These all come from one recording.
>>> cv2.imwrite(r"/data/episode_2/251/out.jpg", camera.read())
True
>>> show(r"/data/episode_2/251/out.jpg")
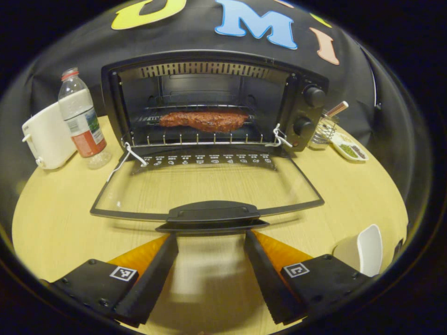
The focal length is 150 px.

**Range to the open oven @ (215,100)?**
411 mm

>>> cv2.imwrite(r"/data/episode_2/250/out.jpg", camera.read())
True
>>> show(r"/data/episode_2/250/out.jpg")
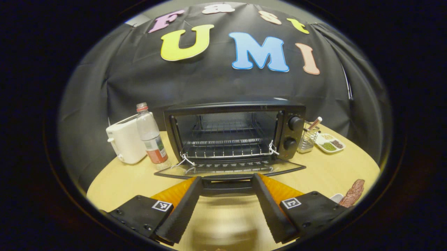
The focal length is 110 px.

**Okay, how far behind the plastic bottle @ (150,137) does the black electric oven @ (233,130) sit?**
225 mm

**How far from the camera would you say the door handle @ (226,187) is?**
143 mm

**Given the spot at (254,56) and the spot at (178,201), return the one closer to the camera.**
the spot at (178,201)

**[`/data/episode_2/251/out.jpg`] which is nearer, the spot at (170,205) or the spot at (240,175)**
the spot at (170,205)

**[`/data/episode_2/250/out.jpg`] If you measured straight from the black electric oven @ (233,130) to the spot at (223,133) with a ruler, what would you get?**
51 mm

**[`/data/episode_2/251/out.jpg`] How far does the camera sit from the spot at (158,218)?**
124 mm

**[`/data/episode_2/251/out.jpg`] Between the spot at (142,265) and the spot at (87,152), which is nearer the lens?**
the spot at (142,265)

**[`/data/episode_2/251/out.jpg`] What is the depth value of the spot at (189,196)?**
193 mm

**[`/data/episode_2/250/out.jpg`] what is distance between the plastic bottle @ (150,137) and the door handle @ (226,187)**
239 mm

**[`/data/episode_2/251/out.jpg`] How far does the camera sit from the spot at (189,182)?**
213 mm

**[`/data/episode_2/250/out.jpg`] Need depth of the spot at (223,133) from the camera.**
456 mm

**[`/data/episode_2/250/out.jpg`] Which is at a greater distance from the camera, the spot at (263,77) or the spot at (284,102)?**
the spot at (263,77)

